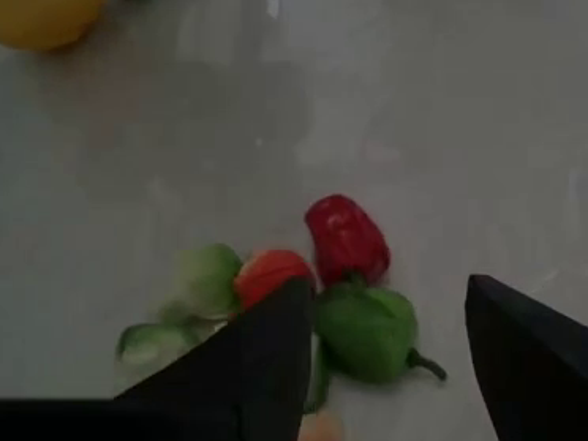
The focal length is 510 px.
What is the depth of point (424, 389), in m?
0.166
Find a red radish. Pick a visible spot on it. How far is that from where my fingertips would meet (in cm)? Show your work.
Where the fingertips would meet: at (394, 296), depth ≈ 10.9 cm
Red radish: at (272, 266), depth ≈ 16.6 cm
Forward = object depth − fingertip depth = 16.6 − 10.9 = 5.7 cm
Right of the fingertips ≈ -3.4 cm
Down from the fingertips ≈ 0.0 cm
Total distance = √(forward² + right² + down²) = √(5.7² + (-3.4)² + 0.0²) = 6.6 cm
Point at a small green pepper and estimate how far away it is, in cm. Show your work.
Location: (364, 321)
Opposite edges: (346, 284), (394, 380)
Apparent size = √((394 − 346)² + (380 − 284)²) = 107 px
Real size ≈ 3.3 cm
Distance from the camera = focal length × real size ÷ apparent size = 510 × 3.3 ÷ 107 = 15.7 cm
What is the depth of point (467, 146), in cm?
21.9
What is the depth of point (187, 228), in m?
0.202
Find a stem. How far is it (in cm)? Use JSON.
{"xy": [416, 361], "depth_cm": 16.2}
